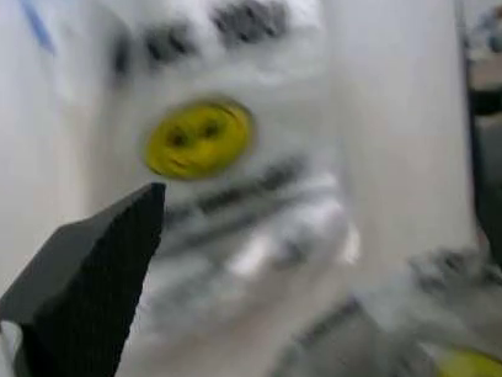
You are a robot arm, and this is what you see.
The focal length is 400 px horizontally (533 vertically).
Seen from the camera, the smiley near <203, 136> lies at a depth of 0.446 m.
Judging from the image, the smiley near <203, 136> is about 0.120 m long.
